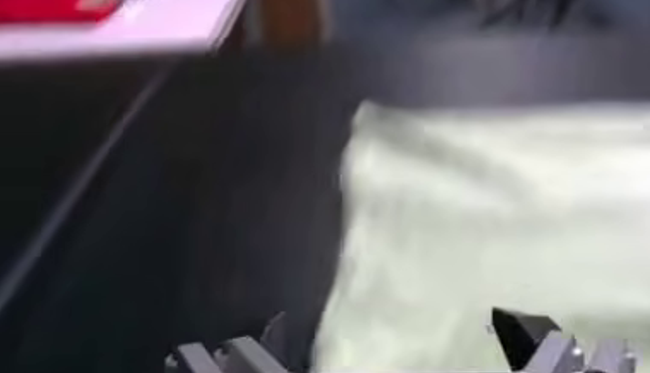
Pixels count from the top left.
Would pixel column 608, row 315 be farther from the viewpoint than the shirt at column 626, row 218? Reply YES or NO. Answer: NO
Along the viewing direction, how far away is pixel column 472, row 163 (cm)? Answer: about 44 cm
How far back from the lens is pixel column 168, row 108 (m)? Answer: about 0.57 m
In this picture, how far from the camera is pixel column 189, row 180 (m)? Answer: about 0.47 m
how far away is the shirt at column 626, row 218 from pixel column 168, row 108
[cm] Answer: about 43 cm
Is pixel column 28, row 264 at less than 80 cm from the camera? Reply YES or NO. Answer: YES
